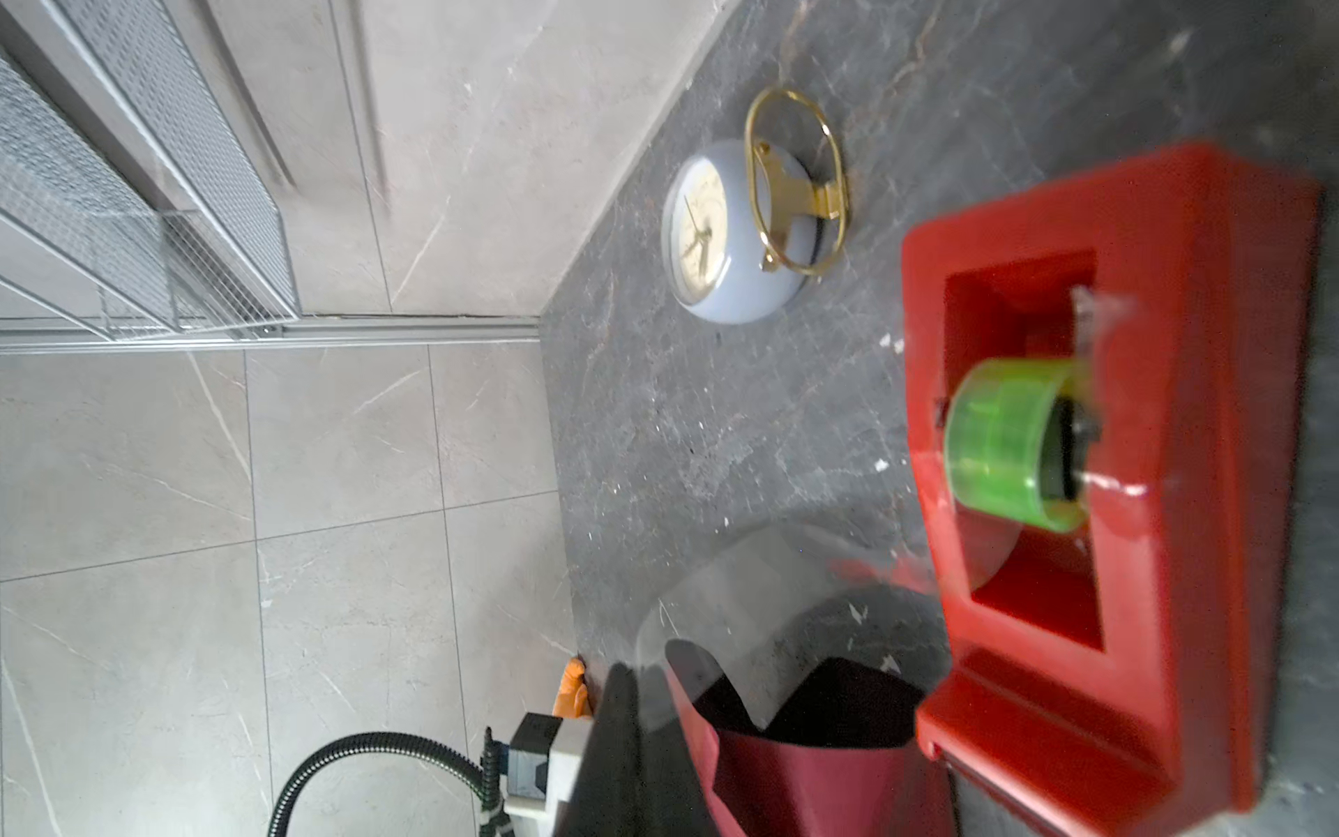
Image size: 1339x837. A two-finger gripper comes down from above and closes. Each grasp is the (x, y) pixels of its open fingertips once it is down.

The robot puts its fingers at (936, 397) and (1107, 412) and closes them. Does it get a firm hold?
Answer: Yes

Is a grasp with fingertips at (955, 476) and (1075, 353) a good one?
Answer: No

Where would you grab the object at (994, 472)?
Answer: [[919, 432], [1130, 462]]

